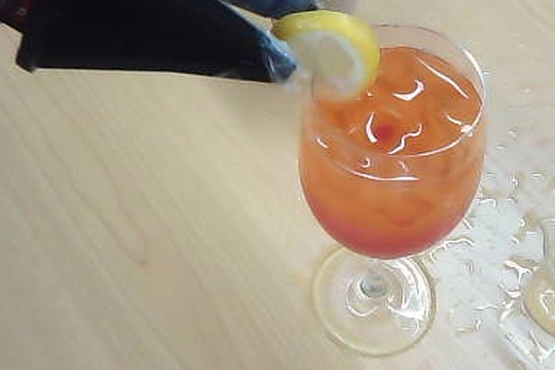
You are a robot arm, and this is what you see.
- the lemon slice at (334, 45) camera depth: 24.1 centimeters
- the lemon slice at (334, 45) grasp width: 2.7 centimeters
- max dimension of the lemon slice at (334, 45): 3.8 centimeters
